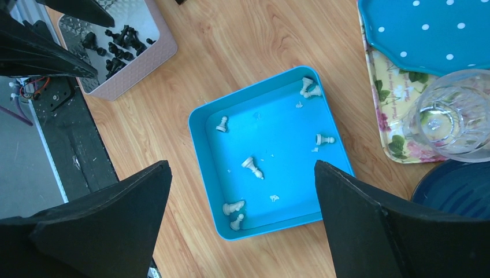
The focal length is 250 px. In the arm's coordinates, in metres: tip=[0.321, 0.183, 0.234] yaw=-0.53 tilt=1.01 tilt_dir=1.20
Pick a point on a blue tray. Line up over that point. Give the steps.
Blue tray: at (273, 130)
Going straight down, the gripper lands at: (278, 166)
Offset right in the picture ≈ -0.008 m
Offset up in the picture ≈ 0.052 m
Picture right, in the arm's axes = (cos(yaw), sin(yaw)) = (cos(-0.53), sin(-0.53)) = (0.863, -0.506)
Picture up, in the arm's axes = (-sin(yaw), cos(yaw)) = (0.506, 0.863)
Move = offset right * picture right + offset up * picture up = -0.008 * (0.863, -0.506) + 0.052 * (0.506, 0.863) = (0.019, 0.049) m
New position = tip + move = (0.321, 0.183) + (0.019, 0.049) = (0.340, 0.232) m
Length of the move = sqrt(0.019^2 + 0.049^2) = 0.053 m
Lined up to begin with (within 0.02 m)? 0.053 >= 0.02, so no
